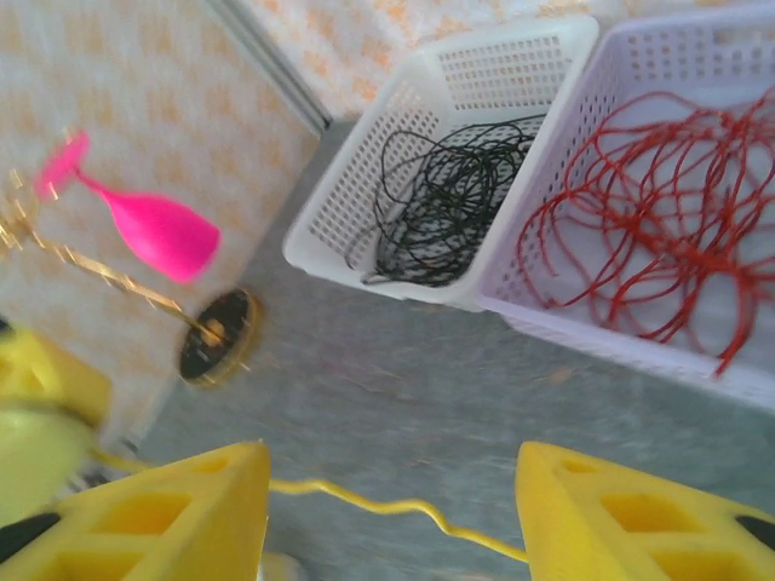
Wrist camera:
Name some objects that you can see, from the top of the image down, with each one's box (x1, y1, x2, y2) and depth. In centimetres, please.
- white plastic basket: [477, 2, 775, 410]; 44.8 cm
- white plastic basket: [283, 16, 598, 310]; 55.5 cm
- red cord: [516, 87, 775, 374]; 43.0 cm
- black cord: [345, 115, 542, 287]; 58.2 cm
- pink wine glass: [35, 132, 220, 283]; 50.7 cm
- gold cup rack: [0, 171, 262, 386]; 67.0 cm

